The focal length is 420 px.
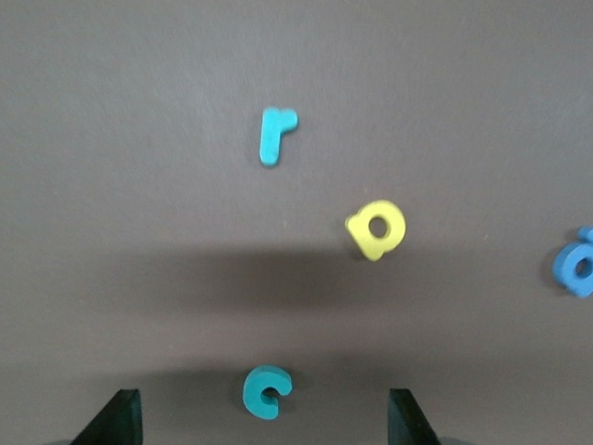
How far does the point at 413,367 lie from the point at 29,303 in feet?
0.63

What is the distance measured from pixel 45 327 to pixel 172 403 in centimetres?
7.1

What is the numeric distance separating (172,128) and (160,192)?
0.099 feet

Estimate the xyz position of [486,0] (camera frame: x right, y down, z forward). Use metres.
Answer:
(0.090, -0.106, 0.204)

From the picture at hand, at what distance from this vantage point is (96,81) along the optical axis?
0.19 metres

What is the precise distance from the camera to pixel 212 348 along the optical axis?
205mm

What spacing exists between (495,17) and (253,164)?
0.14m

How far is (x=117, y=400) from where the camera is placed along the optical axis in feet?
0.44

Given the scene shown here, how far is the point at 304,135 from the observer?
0.20m

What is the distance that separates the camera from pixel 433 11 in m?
0.20

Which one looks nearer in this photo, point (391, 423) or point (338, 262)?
point (391, 423)

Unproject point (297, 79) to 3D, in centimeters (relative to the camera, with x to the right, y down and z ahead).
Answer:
(0.0, -6.7, 19.9)

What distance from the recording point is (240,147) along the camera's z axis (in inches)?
7.85

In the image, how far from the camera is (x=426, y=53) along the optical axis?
0.20m

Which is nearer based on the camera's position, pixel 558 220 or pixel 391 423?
pixel 391 423

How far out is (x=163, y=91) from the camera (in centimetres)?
19.5

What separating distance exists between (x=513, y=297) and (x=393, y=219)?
78 mm

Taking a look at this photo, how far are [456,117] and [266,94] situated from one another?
92 millimetres

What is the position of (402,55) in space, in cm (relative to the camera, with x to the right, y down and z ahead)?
(5.0, -7.9, 20.2)

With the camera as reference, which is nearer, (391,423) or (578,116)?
(391,423)

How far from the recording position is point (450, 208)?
20.9 cm
